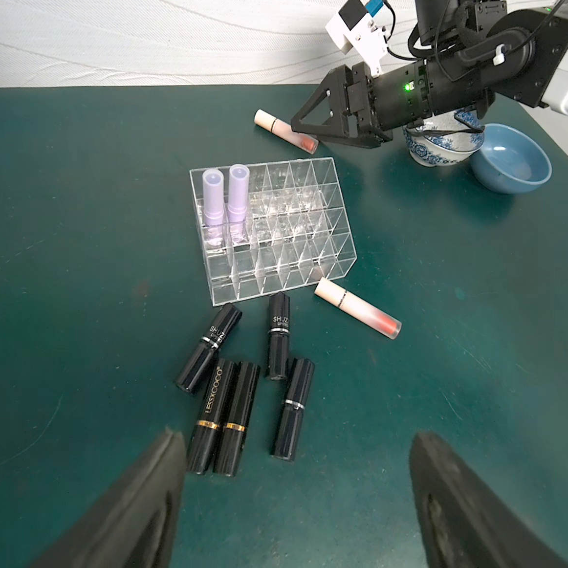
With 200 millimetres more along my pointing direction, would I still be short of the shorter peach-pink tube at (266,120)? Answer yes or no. Yes
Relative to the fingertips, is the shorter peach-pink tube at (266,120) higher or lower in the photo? Higher
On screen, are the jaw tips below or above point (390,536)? Above
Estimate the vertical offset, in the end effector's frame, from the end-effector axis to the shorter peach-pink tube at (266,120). Up: 51 millimetres
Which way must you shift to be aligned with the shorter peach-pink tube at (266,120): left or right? left
